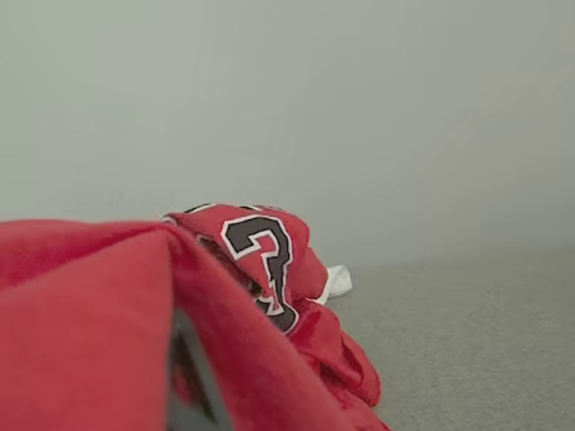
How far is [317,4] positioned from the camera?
739 mm

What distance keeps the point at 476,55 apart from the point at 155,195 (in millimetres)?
434

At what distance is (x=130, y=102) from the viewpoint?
2.241 feet

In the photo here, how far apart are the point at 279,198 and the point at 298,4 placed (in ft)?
0.730

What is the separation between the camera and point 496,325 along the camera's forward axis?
0.460 m

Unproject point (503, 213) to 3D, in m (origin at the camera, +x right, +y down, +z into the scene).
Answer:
(0.299, 0.001, 0.969)

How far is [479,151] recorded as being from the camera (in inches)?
35.70

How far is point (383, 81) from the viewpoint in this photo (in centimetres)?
80.9

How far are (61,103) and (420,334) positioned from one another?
1.447ft

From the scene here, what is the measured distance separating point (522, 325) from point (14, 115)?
20.23 inches

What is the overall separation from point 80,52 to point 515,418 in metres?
0.526

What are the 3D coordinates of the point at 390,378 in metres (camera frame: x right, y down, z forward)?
(0.062, 0.101, 0.393)

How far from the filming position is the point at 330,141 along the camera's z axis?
808 millimetres

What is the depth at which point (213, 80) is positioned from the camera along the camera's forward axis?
718 mm

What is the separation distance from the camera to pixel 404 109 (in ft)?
2.742

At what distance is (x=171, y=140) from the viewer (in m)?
0.720

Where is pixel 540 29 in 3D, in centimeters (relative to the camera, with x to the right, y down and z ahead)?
(30.5, -22.8, 87.4)
